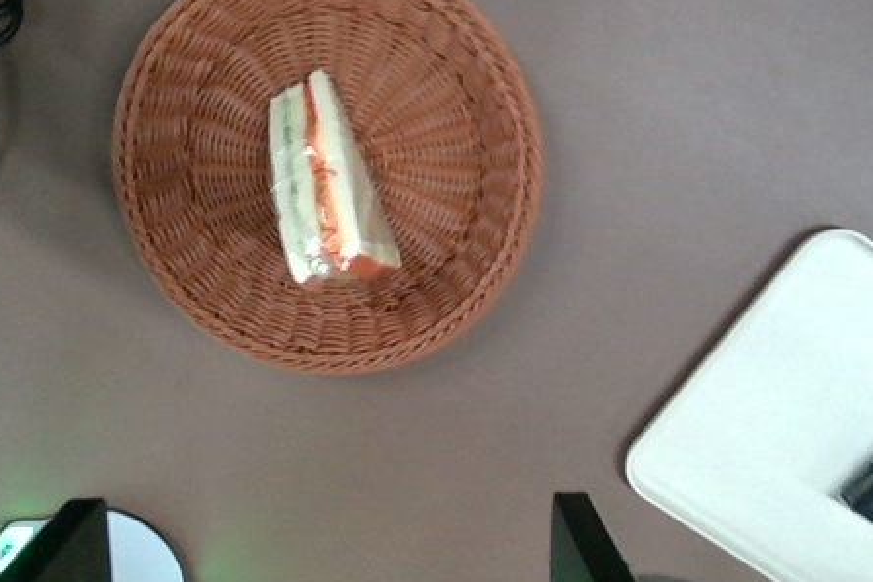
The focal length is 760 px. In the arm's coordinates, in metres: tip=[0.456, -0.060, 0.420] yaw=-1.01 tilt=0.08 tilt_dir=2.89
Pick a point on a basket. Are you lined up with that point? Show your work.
Basket: pixel (426, 77)
Going straight down, the gripper lands at: (440, 204)
Error right in the image ~ -0.009 m
Error up in the image ~ 0.092 m
Image right, in the arm's axes = (cos(yaw), sin(yaw)) = (cos(-1.01), sin(-1.01)) = (0.532, -0.847)
Image up, in the arm's axes = (-sin(yaw), cos(yaw)) = (0.847, 0.532)
Move = error right * image right + error up * image up = -0.009 * (0.532, -0.847) + 0.092 * (0.847, 0.532) = (0.073, 0.057) m
New position = tip + move = (0.456, -0.060) + (0.073, 0.057) = (0.529, -0.003) m
Distance to move = sqrt(0.073**2 + 0.057**2) = 0.093 m
Lined up (within 0.02 m)? 0.093 >= 0.02, so no
